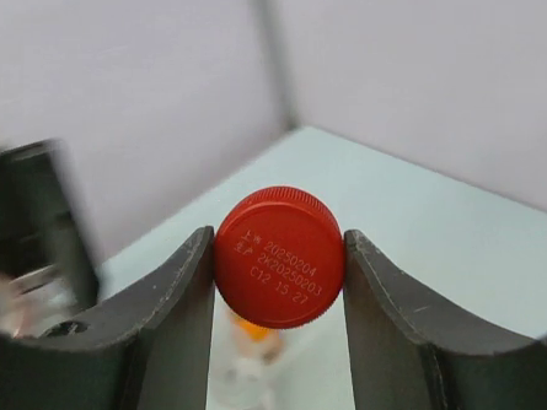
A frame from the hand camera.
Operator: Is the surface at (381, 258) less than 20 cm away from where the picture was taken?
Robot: Yes.
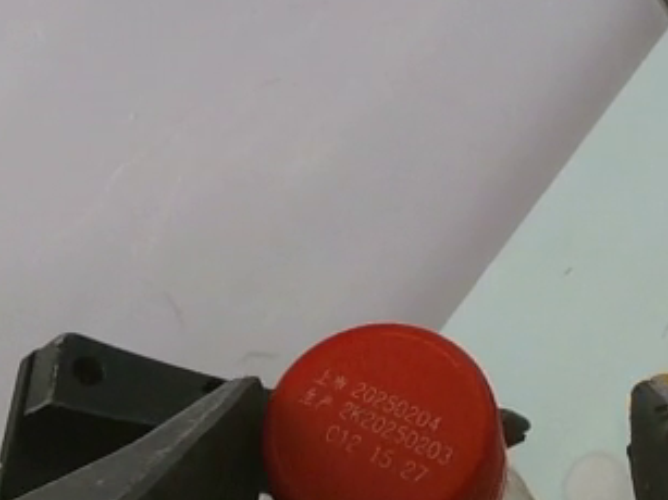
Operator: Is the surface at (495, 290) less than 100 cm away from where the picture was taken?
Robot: Yes.
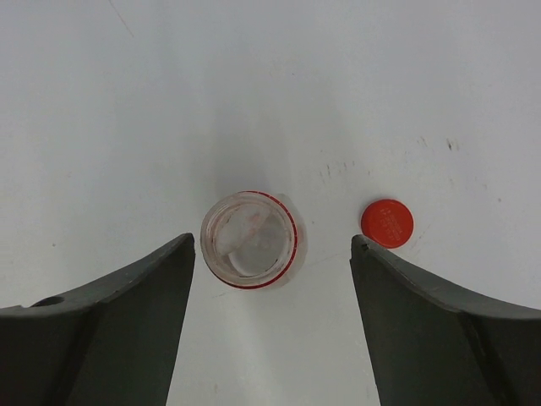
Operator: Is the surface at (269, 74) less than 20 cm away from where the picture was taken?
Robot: No.
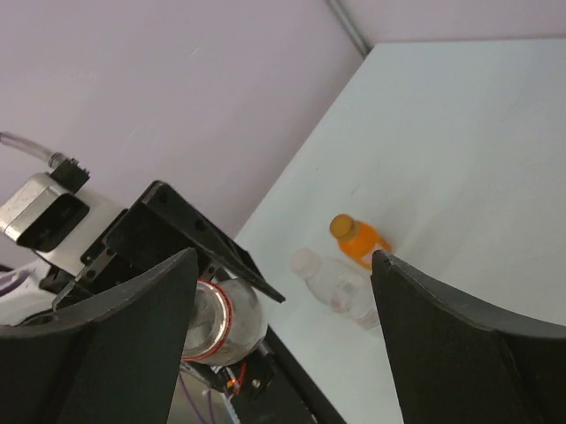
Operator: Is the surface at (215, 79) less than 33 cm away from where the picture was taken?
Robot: No.
